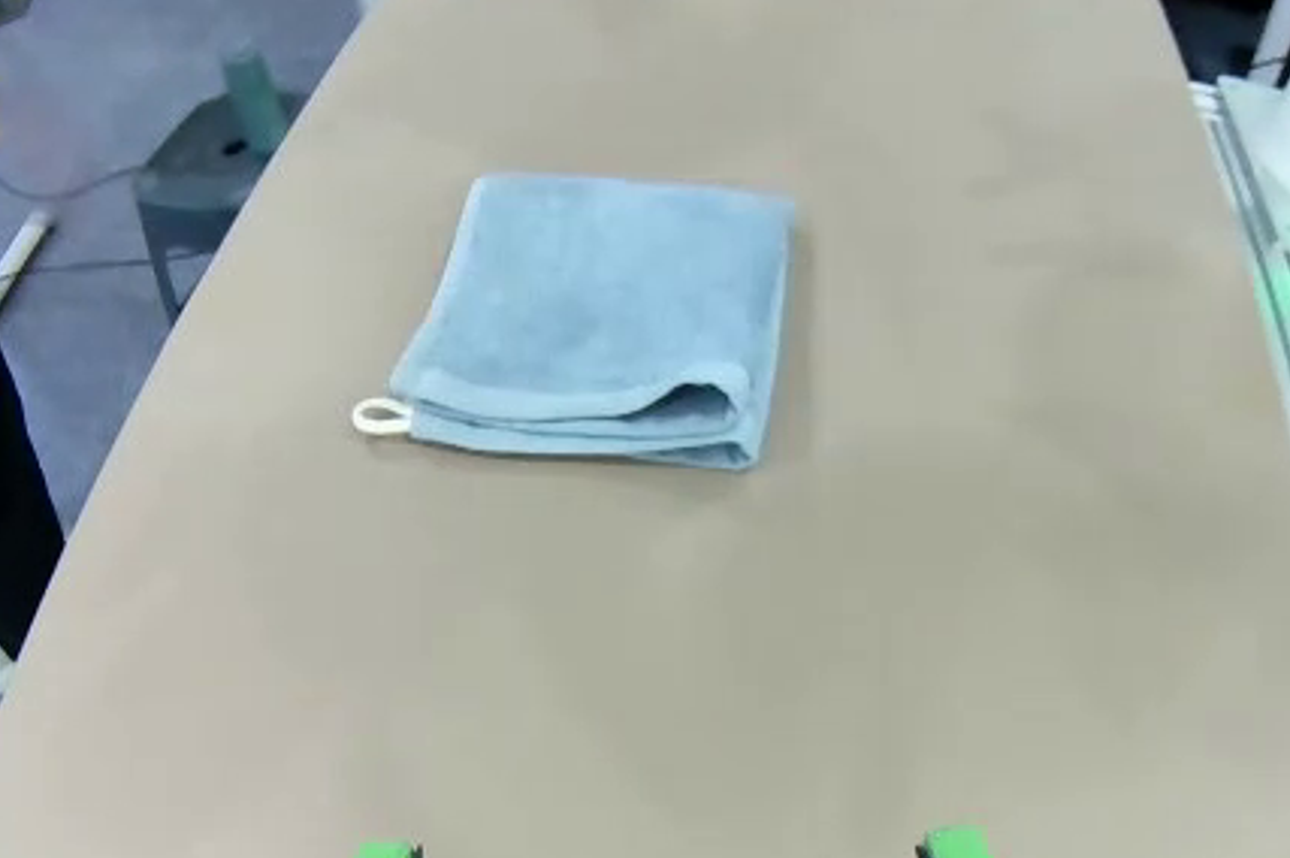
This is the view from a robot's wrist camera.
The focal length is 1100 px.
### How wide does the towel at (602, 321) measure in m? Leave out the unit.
0.179

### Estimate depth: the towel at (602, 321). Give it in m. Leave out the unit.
0.539

